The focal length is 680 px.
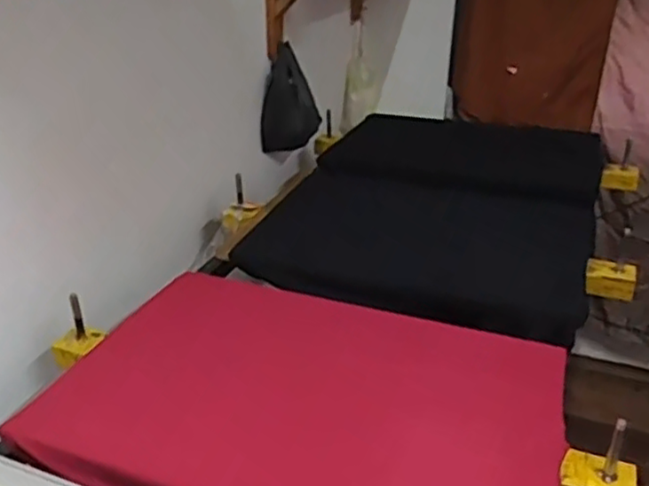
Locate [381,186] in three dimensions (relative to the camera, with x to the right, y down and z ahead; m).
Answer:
(0.118, -0.117, 1.414)

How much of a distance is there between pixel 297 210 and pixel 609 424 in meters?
1.334

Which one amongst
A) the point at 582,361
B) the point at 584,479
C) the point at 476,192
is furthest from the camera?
the point at 582,361

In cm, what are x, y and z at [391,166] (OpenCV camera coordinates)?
(13.9, -15.8, 140.1)

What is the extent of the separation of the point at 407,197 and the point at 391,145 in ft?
0.376

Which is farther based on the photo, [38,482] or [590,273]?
[590,273]

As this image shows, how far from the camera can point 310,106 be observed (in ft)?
5.102

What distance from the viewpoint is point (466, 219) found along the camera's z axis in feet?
4.676

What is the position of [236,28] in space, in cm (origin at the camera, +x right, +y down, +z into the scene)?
(-18.6, -45.3, 143.4)

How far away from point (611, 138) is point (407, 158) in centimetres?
70.5

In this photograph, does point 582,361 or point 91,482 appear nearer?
point 91,482

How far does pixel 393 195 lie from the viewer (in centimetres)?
142.2

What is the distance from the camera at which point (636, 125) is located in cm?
189.1

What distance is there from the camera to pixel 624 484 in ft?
2.466

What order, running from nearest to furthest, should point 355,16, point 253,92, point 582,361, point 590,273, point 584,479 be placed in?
point 584,479 → point 590,273 → point 253,92 → point 355,16 → point 582,361

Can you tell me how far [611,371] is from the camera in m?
2.167

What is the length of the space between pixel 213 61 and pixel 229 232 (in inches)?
13.11

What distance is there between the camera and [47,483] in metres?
0.693

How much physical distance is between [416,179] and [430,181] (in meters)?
0.028

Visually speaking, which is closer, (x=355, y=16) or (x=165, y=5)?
(x=165, y=5)

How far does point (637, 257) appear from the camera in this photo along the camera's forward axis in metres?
2.006

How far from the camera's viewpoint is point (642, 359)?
7.434 feet

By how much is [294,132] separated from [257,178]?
0.147 metres
